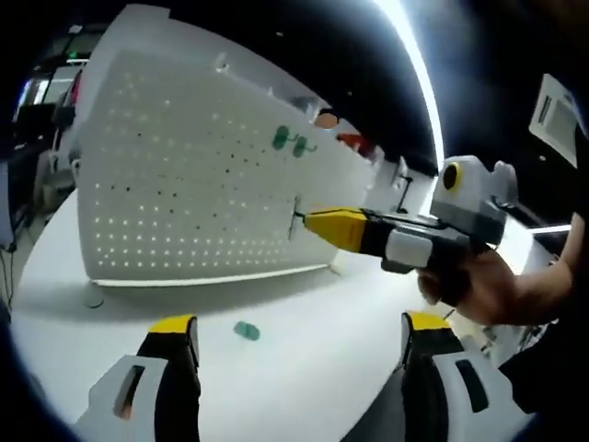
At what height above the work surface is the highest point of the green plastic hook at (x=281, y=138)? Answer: 33.2 cm
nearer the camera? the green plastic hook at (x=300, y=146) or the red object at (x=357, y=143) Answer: The green plastic hook
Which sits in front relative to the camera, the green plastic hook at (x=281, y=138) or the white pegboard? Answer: The white pegboard
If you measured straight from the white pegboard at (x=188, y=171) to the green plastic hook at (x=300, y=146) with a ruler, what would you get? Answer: 21.8 cm
